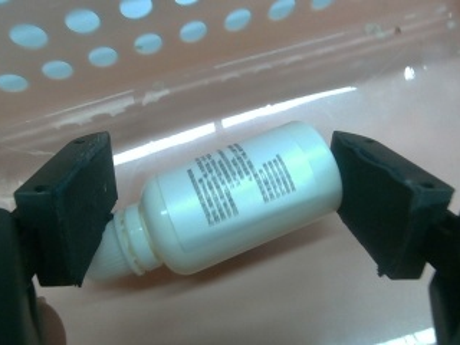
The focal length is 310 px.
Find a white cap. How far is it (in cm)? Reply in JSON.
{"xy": [124, 256], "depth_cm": 8.3}
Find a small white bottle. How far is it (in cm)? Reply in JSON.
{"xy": [258, 189], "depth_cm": 7.7}
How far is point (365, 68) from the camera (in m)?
0.118
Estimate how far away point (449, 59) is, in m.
0.117
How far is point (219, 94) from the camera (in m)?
0.116
